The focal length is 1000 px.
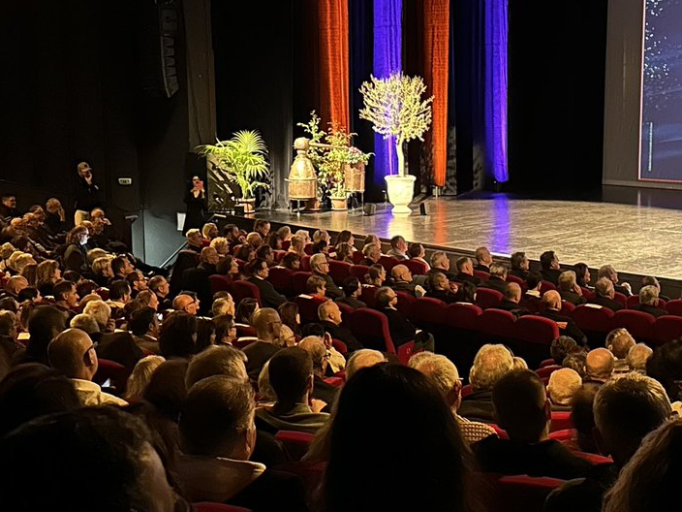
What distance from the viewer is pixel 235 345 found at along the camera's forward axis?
4.88 metres

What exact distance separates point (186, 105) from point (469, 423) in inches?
428

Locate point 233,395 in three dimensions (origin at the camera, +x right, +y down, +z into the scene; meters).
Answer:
(-0.25, 0.33, 2.40)

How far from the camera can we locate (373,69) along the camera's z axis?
51.0 feet

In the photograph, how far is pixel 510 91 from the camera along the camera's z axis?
53.2ft

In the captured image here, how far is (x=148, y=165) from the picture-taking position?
13.5 m

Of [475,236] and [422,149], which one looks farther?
[422,149]

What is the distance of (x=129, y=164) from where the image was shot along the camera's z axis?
43.8ft

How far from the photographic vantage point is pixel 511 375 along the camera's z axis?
105 inches

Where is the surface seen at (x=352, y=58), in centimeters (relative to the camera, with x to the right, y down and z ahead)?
(17, -306, 1556)

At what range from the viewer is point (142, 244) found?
13396mm

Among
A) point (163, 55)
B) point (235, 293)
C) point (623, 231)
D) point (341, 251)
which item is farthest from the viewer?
point (163, 55)

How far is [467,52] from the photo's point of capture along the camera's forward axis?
15.9m

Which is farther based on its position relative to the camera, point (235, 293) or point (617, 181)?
point (617, 181)

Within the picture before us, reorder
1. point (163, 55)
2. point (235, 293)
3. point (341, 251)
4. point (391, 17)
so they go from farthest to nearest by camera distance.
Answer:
point (391, 17) → point (163, 55) → point (341, 251) → point (235, 293)

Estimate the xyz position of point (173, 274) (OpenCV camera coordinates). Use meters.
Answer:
(-1.43, 0.16, 8.85)

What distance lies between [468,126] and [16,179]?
6873 millimetres

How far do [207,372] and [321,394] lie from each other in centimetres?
104

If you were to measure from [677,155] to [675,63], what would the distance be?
1.36 metres

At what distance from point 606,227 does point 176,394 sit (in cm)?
915

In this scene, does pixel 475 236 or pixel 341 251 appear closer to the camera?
pixel 341 251

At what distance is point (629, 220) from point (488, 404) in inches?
340

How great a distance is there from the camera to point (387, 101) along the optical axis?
13847 mm
